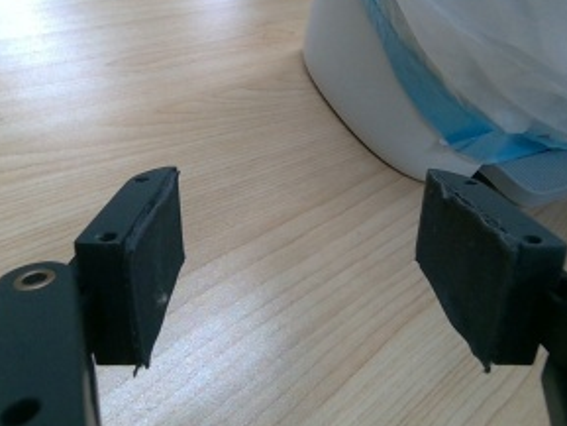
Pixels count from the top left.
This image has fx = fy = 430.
Who's farther from the camera here, point column 6, row 67 or point column 297, row 334? -> point column 6, row 67
Point column 154, row 165: how much farther than point column 214, row 375? (Unit: mm) Just the number. -> 60
Could you figure out which of point column 530, row 262 and point column 385, row 320 is farther away? -> point column 385, row 320
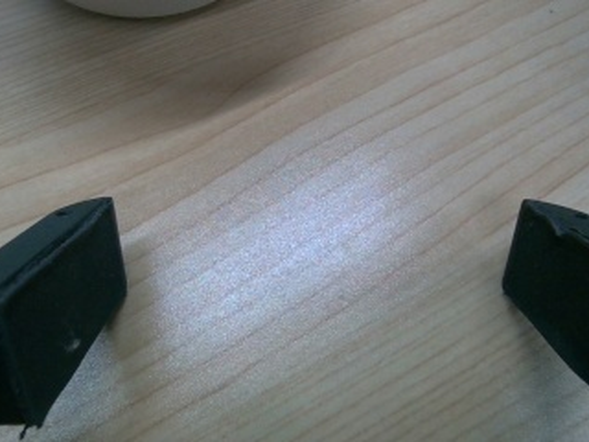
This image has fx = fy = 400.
Who's farther from the camera here, point column 253, row 417 or point column 43, row 59? -> point column 43, row 59
Point column 538, row 45: how much farther than point column 455, row 251? (Unit: mm) Just the number. -> 29
Could you figure out which of point column 251, row 385 and point column 34, row 317 is farther away? -> point column 251, row 385
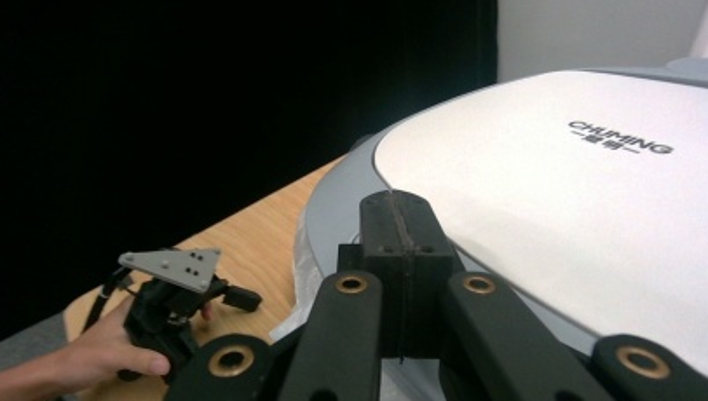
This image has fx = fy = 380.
Who's farther from the camera here, point column 687, row 35 or point column 571, row 49? -> point column 571, row 49
Point column 426, row 84: how much farther than point column 37, row 196? (Unit: mm) Just the number. -> 546
Could you figure out which of point column 340, row 330 and point column 635, row 217 is farther away? -> point column 635, row 217
